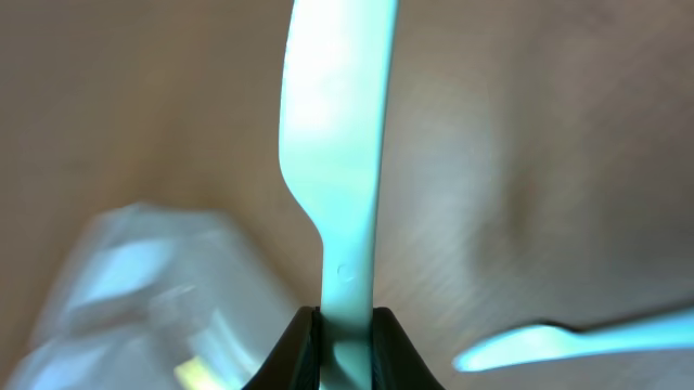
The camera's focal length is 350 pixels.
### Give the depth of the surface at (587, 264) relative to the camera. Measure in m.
roughly 0.23 metres

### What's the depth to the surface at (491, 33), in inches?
roughly 10 inches

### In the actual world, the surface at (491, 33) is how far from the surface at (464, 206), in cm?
roughly 13 centimetres

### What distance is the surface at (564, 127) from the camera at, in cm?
roughly 24 centimetres

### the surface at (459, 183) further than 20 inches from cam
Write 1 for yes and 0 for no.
0

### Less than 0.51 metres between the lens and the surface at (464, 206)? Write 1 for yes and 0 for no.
1

